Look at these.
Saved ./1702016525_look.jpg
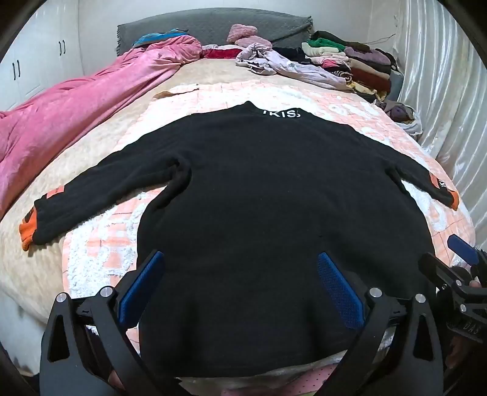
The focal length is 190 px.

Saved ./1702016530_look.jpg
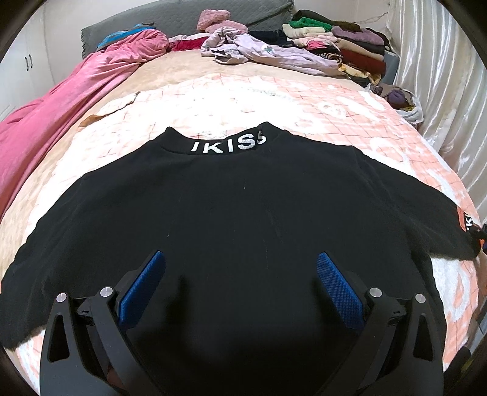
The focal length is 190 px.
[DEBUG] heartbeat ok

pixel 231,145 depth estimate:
210 mm
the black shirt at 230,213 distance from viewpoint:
155 mm
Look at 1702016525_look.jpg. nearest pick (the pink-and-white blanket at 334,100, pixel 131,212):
Pixel 131,212
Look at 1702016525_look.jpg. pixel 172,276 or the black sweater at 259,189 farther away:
The black sweater at 259,189
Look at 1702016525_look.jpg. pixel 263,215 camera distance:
196 mm
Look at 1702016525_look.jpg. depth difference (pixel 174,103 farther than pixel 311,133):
125 mm
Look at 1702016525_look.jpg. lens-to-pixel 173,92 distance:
510 mm
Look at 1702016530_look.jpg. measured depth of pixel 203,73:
509 mm
